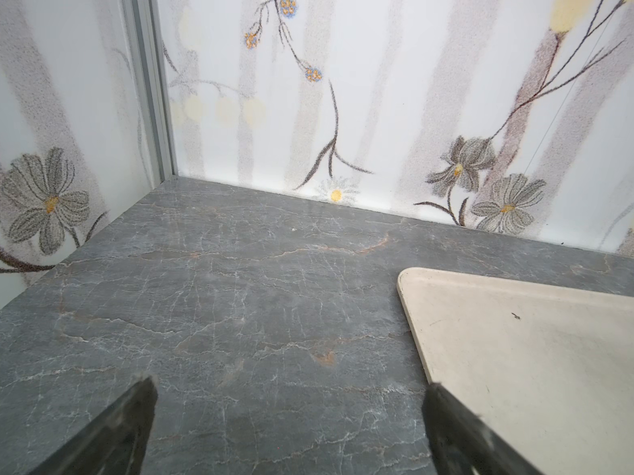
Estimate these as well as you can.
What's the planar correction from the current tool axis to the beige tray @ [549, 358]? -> 230 mm right, 106 mm down
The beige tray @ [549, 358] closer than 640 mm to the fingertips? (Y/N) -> Y
